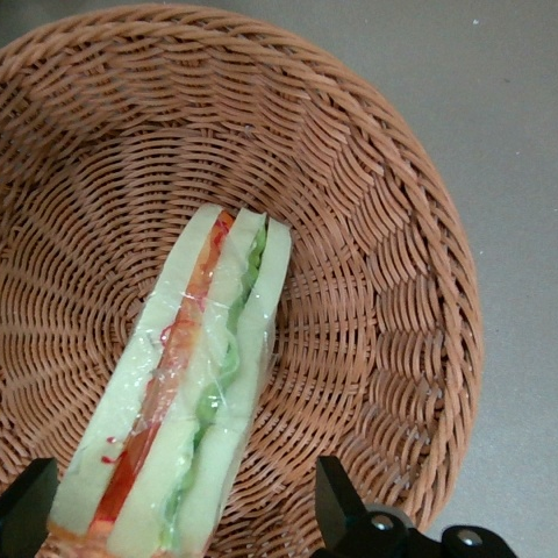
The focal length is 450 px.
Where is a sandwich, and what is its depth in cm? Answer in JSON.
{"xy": [148, 479], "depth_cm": 12.7}
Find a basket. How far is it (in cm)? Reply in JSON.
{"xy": [37, 202], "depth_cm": 24.8}
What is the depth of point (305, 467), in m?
0.228
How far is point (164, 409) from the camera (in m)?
0.139
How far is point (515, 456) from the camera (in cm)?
22.4
